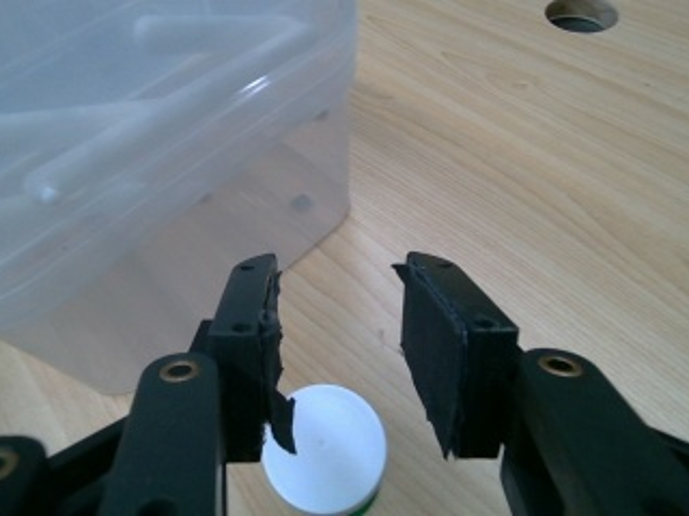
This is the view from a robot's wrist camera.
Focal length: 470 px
**Question:** At what distance from the camera does the spot at (50,310) appear? In inches, please. Just the number.
**Answer:** 5.6

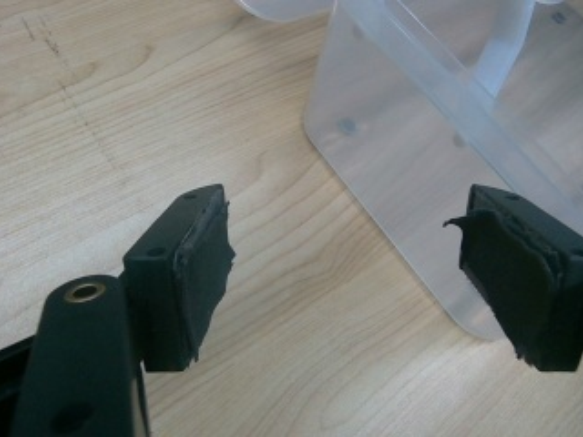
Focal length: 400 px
**Question:** At what distance from the camera does the spot at (119,412) appear? In inches, please. Just the number.
**Answer:** 1.9

